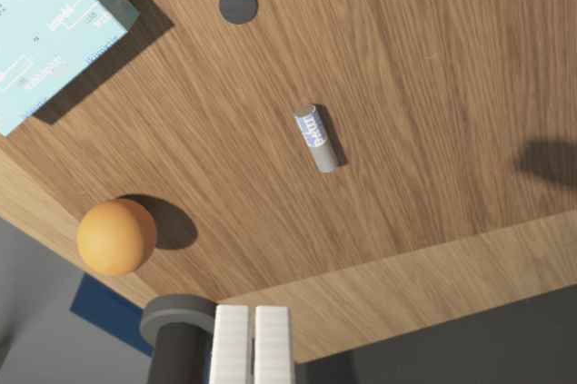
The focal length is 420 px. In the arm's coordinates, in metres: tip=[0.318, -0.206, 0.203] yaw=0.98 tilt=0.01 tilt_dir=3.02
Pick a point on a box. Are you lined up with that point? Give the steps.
Box: at (12, 13)
Spot straight below the gripper: (260, 56)
Error right in the image: about -0.127 m
Error up in the image: about 0.034 m
Image right, in the arm's axes = (cos(yaw), sin(yaw)) = (cos(0.98), sin(0.98)) = (0.557, 0.830)
Image up, in the arm's axes = (-sin(yaw), cos(yaw)) = (-0.830, 0.557)
Move = error right * image right + error up * image up = -0.127 * (0.557, 0.830) + 0.034 * (-0.830, 0.557) = (-0.099, -0.086) m
New position = tip + move = (0.318, -0.206) + (-0.099, -0.086) = (0.219, -0.292) m
Length of the move = sqrt((-0.099)^2 + (-0.086)^2) = 0.131 m
Lined up (within 0.02 m)? 0.131 >= 0.02, so no
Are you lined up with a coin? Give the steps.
Coin: at (237, 4)
Spot straight below the gripper: (260, 56)
Error right in the image: about -0.013 m
Error up in the image: about 0.031 m
Image right, in the arm's axes = (cos(yaw), sin(yaw)) = (cos(0.98), sin(0.98)) = (0.557, 0.830)
Image up, in the arm's axes = (-sin(yaw), cos(yaw)) = (-0.830, 0.557)
Move = error right * image right + error up * image up = -0.013 * (0.557, 0.830) + 0.031 * (-0.830, 0.557) = (-0.033, 0.006) m
New position = tip + move = (0.318, -0.206) + (-0.033, 0.006) = (0.285, -0.200) m
Length of the move = sqrt((-0.033)^2 + 0.006^2) = 0.034 m
Lined up (within 0.02 m)? 0.034 >= 0.02, so no
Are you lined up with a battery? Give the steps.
Battery: at (316, 138)
Spot straight below the gripper: (260, 56)
Error right in the image: about 0.038 m
Error up in the image: about -0.051 m
Image right, in the arm's axes = (cos(yaw), sin(yaw)) = (cos(0.98), sin(0.98)) = (0.557, 0.830)
Image up, in the arm's axes = (-sin(yaw), cos(yaw)) = (-0.830, 0.557)
Move = error right * image right + error up * image up = 0.038 * (0.557, 0.830) + (-0.051) * (-0.830, 0.557) = (0.063, 0.003) m
New position = tip + move = (0.318, -0.206) + (0.063, 0.003) = (0.381, -0.203) m
Length of the move = sqrt(0.063^2 + 0.003^2) = 0.063 m
Lined up (within 0.02 m)? 0.063 >= 0.02, so no
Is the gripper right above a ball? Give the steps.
Ball: at (116, 237)
Spot straight below the gripper: (260, 56)
Error right in the image: about -0.097 m
Error up in the image: about -0.116 m
Image right, in the arm's axes = (cos(yaw), sin(yaw)) = (cos(0.98), sin(0.98)) = (0.557, 0.830)
Image up, in the arm's axes = (-sin(yaw), cos(yaw)) = (-0.830, 0.557)
Move = error right * image right + error up * image up = -0.097 * (0.557, 0.830) + (-0.116) * (-0.830, 0.557) = (0.042, -0.145) m
New position = tip + move = (0.318, -0.206) + (0.042, -0.145) = (0.360, -0.351) m
Length of the move = sqrt(0.042^2 + (-0.145)^2) = 0.151 m
Lined up (within 0.02 m)? 0.151 >= 0.02, so no
